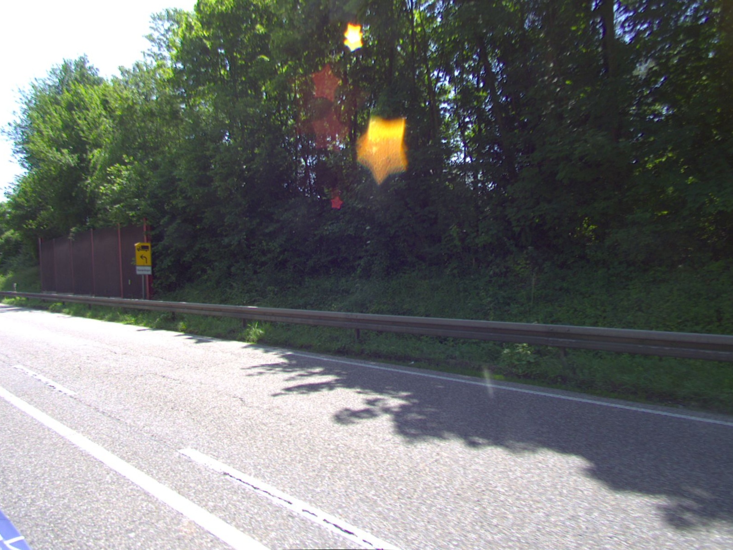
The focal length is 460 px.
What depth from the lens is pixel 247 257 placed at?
19093mm

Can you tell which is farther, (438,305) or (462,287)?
(462,287)

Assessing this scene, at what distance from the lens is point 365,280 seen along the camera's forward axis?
564 inches

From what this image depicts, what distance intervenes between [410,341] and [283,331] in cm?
367

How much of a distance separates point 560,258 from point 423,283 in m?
3.46

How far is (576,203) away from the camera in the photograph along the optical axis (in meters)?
11.1

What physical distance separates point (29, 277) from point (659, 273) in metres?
46.6

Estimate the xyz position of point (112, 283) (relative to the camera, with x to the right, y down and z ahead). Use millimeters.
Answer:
(-12906, 402, 22423)

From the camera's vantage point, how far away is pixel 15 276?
141ft

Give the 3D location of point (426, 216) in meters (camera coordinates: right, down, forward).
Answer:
(1.63, -1.57, 12.69)

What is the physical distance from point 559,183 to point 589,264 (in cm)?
200

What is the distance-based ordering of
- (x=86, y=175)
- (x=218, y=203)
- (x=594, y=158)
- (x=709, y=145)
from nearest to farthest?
1. (x=709, y=145)
2. (x=594, y=158)
3. (x=218, y=203)
4. (x=86, y=175)

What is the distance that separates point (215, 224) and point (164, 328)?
8.05m

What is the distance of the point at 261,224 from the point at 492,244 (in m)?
9.47

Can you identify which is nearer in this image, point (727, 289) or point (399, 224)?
point (727, 289)

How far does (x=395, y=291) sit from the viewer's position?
500 inches

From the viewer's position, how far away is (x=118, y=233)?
21.6 m

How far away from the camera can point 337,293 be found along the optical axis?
13937mm

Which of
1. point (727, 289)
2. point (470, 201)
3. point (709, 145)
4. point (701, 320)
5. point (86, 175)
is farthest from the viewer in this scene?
point (86, 175)

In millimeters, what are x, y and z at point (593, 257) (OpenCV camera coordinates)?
(5306, -391, 11054)

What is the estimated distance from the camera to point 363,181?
1599 cm

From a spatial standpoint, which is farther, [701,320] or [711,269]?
[711,269]

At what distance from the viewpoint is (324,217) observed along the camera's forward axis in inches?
638
